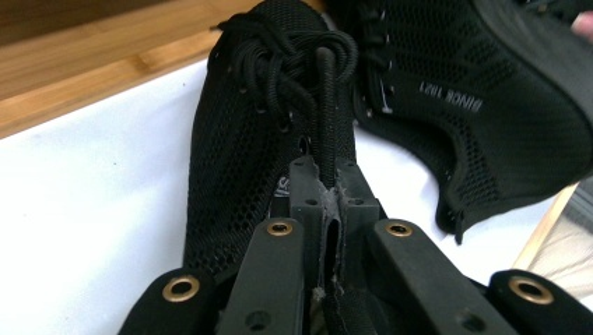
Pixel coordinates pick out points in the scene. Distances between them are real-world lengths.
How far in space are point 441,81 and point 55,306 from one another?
251 mm

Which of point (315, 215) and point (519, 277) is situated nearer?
point (519, 277)

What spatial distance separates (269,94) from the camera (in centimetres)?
12.9

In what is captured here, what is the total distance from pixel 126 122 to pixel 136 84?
35mm

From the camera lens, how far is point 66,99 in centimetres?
19.8

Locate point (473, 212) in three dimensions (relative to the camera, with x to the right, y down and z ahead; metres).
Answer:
(0.103, 0.026, 0.176)

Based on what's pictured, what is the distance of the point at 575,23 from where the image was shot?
9.22 inches

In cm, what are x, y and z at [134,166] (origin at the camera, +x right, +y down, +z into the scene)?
(-10.1, -0.1, 18.9)

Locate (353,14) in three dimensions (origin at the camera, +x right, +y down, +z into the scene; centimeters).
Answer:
(4.2, -11.4, 22.5)

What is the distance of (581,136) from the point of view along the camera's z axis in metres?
0.17

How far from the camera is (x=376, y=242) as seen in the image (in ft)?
0.24

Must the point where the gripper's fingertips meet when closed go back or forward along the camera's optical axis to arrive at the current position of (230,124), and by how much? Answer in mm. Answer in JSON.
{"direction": "forward", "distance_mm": 41}

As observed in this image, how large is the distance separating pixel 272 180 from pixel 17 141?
0.561ft

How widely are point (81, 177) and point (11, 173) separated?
3.8 cm

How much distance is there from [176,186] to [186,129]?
4.5cm

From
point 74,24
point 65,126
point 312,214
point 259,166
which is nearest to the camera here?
point 312,214

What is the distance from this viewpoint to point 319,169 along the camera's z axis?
0.337 ft

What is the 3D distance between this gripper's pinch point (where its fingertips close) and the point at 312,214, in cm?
3.2

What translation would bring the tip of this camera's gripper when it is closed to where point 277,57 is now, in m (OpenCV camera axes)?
(-0.018, -0.056, 0.021)

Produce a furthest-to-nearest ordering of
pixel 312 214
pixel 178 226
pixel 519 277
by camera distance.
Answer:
pixel 178 226 > pixel 312 214 > pixel 519 277

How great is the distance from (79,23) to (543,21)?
336mm

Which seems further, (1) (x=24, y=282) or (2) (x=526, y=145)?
(2) (x=526, y=145)

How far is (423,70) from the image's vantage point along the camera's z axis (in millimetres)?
203

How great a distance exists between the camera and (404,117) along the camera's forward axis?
8.47 inches

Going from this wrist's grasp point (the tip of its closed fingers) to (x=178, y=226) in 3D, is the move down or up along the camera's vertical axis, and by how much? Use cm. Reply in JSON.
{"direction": "down", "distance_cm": 2.6}

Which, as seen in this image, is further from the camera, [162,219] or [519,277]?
[162,219]

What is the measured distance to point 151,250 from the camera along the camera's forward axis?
0.16 m
